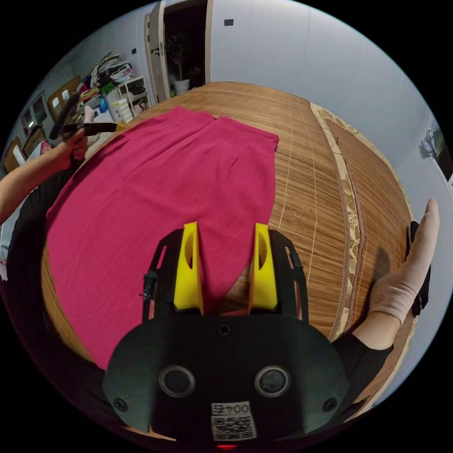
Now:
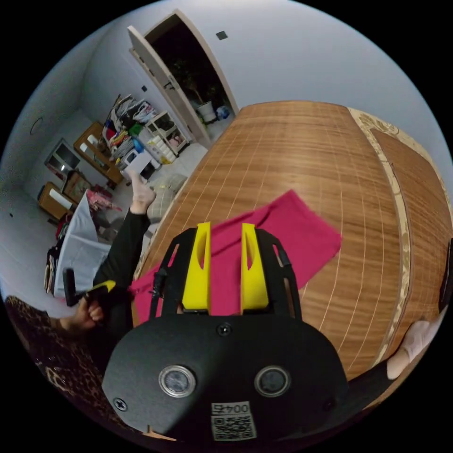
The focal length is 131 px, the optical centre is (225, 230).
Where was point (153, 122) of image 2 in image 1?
[125, 84]
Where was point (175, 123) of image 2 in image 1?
[146, 90]
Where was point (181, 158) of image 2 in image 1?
hidden
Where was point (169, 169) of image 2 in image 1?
hidden
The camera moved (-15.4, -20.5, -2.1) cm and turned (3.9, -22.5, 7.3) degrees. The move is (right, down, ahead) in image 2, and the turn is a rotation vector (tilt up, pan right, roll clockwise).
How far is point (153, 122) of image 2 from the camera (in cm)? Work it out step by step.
In image 1: (125, 84)
Lens distortion: too large to triangulate
Depth by eye ≈ 179.1 cm
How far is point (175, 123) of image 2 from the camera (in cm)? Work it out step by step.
In image 1: (146, 90)
Lens distortion: too large to triangulate
Depth by eye ≈ 210.4 cm
